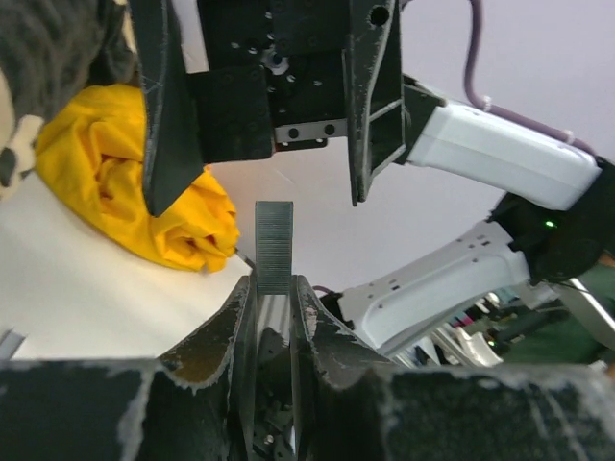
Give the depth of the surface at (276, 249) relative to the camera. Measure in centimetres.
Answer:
14.0 cm
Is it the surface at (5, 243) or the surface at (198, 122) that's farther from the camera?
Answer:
the surface at (5, 243)
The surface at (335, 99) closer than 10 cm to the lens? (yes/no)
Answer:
no
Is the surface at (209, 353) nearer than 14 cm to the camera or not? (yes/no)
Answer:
yes
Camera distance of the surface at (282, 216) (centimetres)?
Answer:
13.9 cm
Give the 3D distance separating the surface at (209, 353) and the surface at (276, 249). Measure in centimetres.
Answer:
6.5 cm
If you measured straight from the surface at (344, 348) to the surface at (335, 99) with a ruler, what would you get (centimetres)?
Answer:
17.3 cm
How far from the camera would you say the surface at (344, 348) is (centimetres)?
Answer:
8.2 cm
